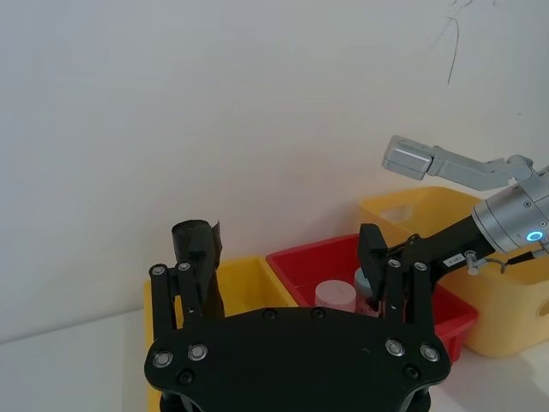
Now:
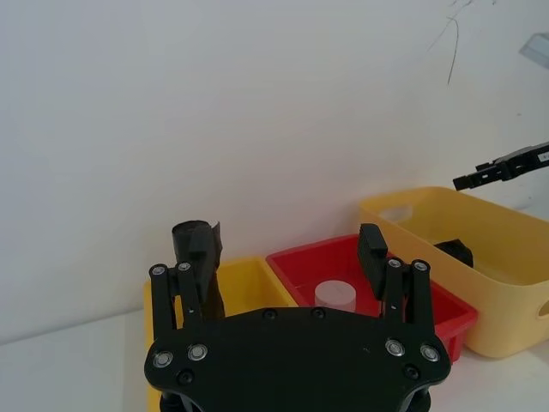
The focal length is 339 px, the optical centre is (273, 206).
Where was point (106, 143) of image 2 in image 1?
[106, 142]
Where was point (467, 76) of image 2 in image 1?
[467, 76]
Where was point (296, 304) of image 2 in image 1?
[296, 304]
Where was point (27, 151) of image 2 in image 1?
[25, 150]
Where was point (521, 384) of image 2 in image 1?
[521, 384]
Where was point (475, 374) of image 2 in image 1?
[476, 374]
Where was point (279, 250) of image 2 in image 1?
[278, 249]
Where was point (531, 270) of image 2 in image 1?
[531, 270]
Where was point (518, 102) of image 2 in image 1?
[518, 102]
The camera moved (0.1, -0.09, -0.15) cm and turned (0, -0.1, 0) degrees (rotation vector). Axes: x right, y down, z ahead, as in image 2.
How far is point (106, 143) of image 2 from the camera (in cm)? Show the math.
Match in image 1: (106, 142)
Lens distortion: small
With the camera's turn undone = (106, 142) rotated by (0, 0.1, 0) degrees = (107, 142)
Shift in x = 107 − 106 = 1 px, too small to triangulate
Depth ≈ 43.1 cm
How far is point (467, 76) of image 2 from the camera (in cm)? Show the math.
Match in image 1: (467, 76)
Lens distortion: small
With the camera's turn undone = (467, 76) rotated by (0, 0.1, 0) degrees = (468, 76)
Shift in x = 468 − 467 = 1 px, too small to triangulate
Depth ≈ 60.7 cm
